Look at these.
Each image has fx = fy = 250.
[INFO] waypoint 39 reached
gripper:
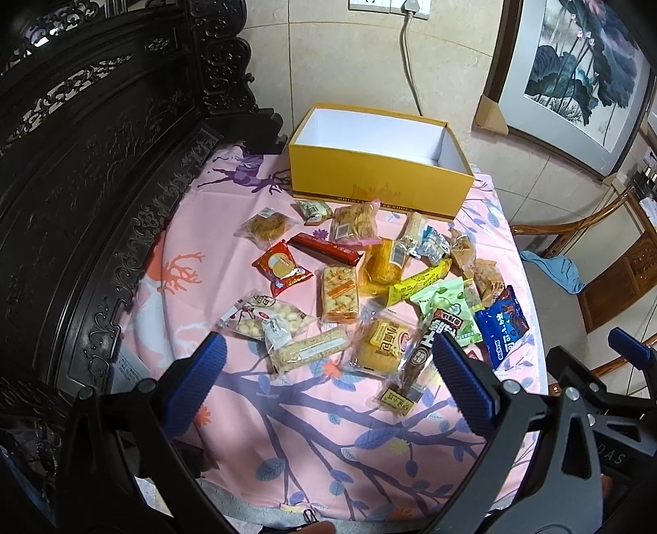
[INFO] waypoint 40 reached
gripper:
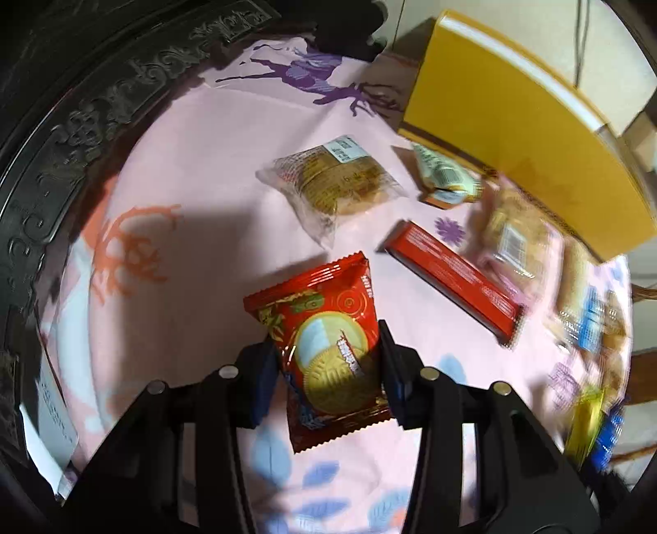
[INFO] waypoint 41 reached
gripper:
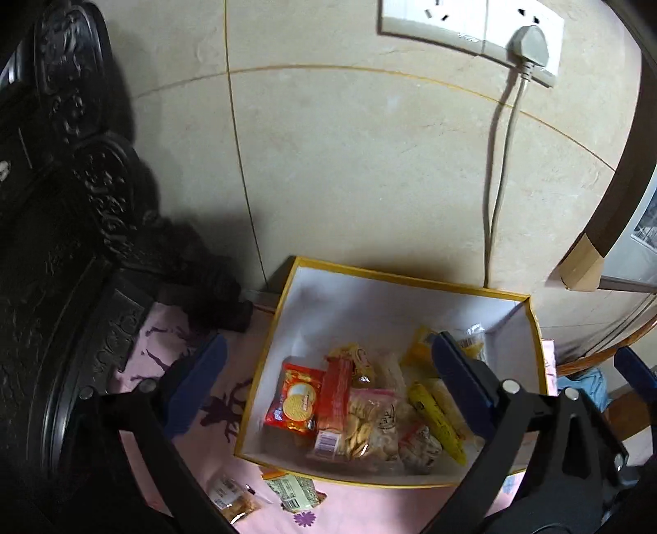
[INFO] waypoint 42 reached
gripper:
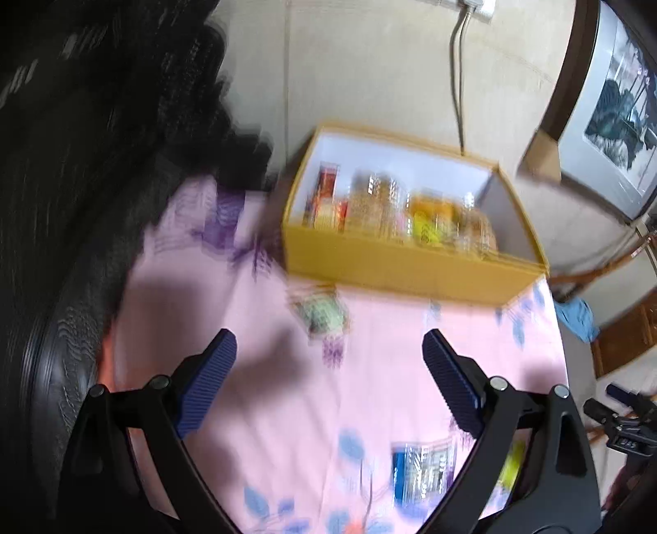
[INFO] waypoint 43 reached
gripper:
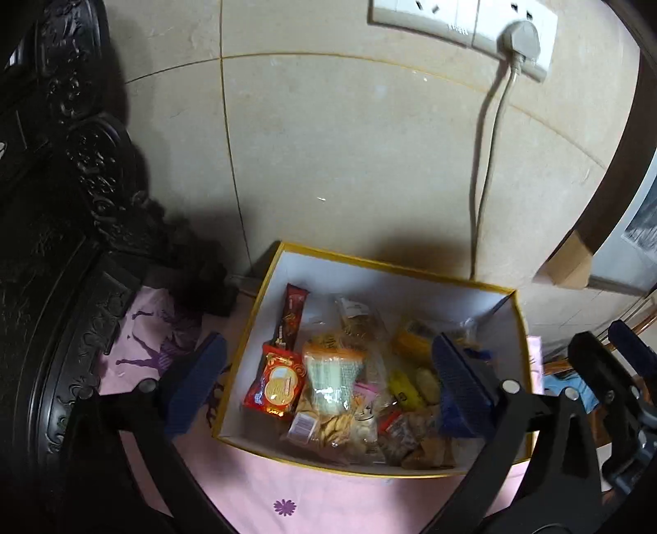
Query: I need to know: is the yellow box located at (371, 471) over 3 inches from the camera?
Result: Yes.
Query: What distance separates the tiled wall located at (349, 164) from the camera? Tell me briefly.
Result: Roughly 9.5 inches.
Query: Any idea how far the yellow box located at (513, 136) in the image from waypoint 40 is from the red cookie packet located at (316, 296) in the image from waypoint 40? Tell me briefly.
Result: Straight line: 8.0 inches.
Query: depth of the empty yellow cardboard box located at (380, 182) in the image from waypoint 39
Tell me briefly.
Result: Approximately 16.4 inches.
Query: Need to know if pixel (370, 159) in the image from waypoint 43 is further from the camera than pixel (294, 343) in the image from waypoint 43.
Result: No.
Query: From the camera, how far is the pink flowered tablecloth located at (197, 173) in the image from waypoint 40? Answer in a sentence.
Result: I'd say 7.2 inches.
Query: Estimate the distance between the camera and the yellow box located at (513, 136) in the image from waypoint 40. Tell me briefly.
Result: Estimated at 5.8 inches.
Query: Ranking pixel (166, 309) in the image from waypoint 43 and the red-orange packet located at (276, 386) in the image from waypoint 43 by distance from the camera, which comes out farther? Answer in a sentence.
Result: Pixel (166, 309) in the image from waypoint 43 is more distant.
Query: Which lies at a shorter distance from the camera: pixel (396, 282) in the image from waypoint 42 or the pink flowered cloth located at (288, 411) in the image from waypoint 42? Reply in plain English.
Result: Going with the pink flowered cloth located at (288, 411) in the image from waypoint 42.
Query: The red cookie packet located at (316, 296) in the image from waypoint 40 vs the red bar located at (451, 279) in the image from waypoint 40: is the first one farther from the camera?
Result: No.
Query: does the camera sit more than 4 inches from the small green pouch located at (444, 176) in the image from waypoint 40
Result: Yes.
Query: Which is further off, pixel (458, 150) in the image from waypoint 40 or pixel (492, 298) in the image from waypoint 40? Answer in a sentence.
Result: That would be pixel (458, 150) in the image from waypoint 40.
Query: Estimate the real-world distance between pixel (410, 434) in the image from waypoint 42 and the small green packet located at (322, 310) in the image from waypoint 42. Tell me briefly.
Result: Estimated: 7.1 inches.
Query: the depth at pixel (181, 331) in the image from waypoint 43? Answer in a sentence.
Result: Its depth is about 12.8 inches.
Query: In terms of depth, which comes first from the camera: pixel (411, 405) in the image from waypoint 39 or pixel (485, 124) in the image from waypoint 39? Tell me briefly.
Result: Pixel (411, 405) in the image from waypoint 39, it seems.
